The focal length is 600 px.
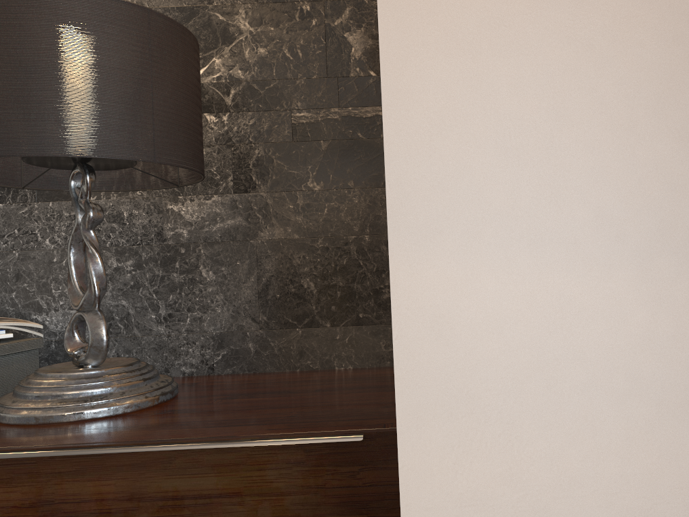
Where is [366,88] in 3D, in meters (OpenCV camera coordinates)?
(0.07, -0.53, 1.86)

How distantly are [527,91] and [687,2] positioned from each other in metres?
0.30

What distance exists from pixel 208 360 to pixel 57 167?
0.69 m

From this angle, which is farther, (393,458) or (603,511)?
(393,458)

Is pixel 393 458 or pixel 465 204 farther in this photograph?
pixel 393 458

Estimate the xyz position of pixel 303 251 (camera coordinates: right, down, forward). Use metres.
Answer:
(-0.12, -0.02, 1.87)

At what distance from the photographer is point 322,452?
3.80 feet

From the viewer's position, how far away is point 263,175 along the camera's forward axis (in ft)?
6.19

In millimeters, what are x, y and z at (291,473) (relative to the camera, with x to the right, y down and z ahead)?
(-100, 411, 1162)

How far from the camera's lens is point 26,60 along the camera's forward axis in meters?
1.31

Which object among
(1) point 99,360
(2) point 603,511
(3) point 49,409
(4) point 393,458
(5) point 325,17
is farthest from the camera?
(5) point 325,17

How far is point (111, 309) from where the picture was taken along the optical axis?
1.93 meters

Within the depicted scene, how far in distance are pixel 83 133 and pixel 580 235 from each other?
104 cm

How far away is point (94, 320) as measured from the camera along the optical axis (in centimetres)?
156

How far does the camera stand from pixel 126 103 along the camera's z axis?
4.52 ft

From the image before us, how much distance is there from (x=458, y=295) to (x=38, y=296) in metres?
1.54

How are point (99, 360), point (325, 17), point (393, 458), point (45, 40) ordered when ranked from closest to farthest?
point (393, 458)
point (45, 40)
point (99, 360)
point (325, 17)

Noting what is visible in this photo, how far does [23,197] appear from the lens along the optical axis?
1.96 m

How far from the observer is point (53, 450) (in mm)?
1195

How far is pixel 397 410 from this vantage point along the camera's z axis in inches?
34.7

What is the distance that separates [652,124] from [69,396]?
1.34m

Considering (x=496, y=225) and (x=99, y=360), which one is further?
(x=99, y=360)

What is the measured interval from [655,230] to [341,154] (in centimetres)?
114
